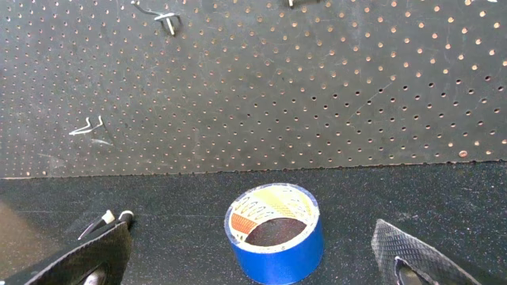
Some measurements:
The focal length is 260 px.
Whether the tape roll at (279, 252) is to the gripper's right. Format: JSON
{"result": true}
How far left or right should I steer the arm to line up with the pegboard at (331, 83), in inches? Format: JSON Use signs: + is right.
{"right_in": 3.6}
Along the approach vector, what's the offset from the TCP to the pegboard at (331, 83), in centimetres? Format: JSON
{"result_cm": 24.1}
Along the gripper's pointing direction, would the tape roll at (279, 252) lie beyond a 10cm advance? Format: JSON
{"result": false}
